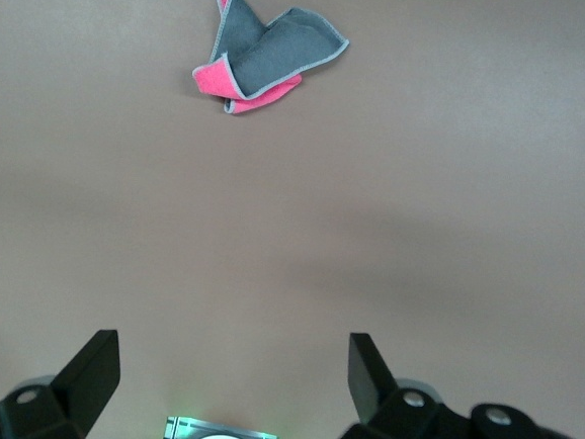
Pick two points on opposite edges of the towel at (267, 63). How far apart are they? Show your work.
Physical size: about 12.7 cm
Endpoints: (255, 107), (283, 12)
Size in pixels = sqrt((283 - 255)^2 + (107 - 12)^2) = 99 px
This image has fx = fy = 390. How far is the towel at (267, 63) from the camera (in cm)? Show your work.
Distance from the camera = focal length * physical size / size in pixels = 390 * 12.7 / 99 = 50.0 cm
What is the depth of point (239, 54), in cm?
50.0
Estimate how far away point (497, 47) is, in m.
0.51
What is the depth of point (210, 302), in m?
0.60
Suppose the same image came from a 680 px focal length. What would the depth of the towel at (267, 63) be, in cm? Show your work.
Distance from the camera = focal length * physical size / size in pixels = 680 * 12.7 / 99 = 87.2 cm
